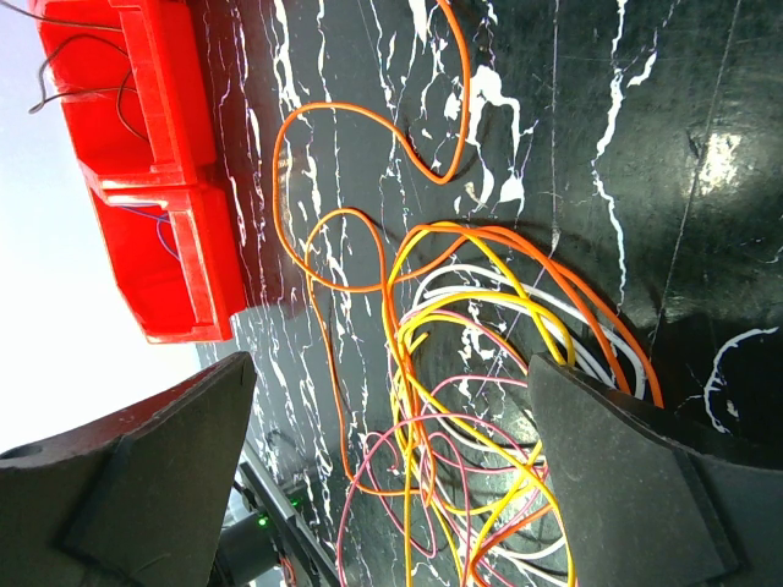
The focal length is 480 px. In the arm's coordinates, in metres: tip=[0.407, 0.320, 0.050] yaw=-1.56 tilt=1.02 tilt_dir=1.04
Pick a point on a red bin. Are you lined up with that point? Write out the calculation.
Red bin: pixel (159, 184)
Going straight down, the gripper lands at: (478, 327)
Offset right in the picture ≈ -0.249 m
Offset up in the picture ≈ 0.021 m
Picture right, in the arm's axes = (cos(yaw), sin(yaw)) = (cos(-1.56), sin(-1.56)) = (0.011, -1.000)
Picture up, in the arm's axes = (-sin(yaw), cos(yaw)) = (1.000, 0.011)
Move = offset right × picture right + offset up × picture up = -0.249 × (0.011, -1.000) + 0.021 × (1.000, 0.011) = (0.018, 0.249) m
Target = tip + move = (0.407, 0.320) + (0.018, 0.249) = (0.425, 0.569) m
Length of the move = √(0.018² + 0.249²) = 0.250 m
Lined up (within 0.02 m)? 0.250 ≥ 0.02, so no
